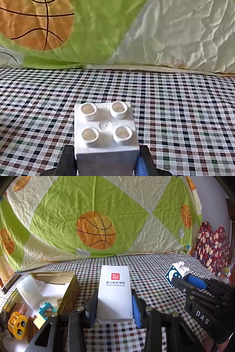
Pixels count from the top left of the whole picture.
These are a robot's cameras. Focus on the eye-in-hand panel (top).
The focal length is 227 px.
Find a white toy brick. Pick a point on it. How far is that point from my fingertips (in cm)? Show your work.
Where the fingertips would meet: at (106, 155), depth ≈ 12.9 cm
White toy brick: at (106, 140), depth ≈ 10.6 cm
Ahead = object depth - fingertip depth = 10.6 - 12.9 = -2.3 cm
Right of the fingertips ≈ 0.0 cm
Down from the fingertips ≈ -1.4 cm
Straight-line distance = sqrt(ahead^2 + right^2 + down^2) = sqrt((-2.3)^2 + 0.0^2 + (-1.4)^2) = 2.7 cm
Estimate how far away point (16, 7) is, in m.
0.337
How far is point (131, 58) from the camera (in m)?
0.386
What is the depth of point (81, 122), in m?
0.114
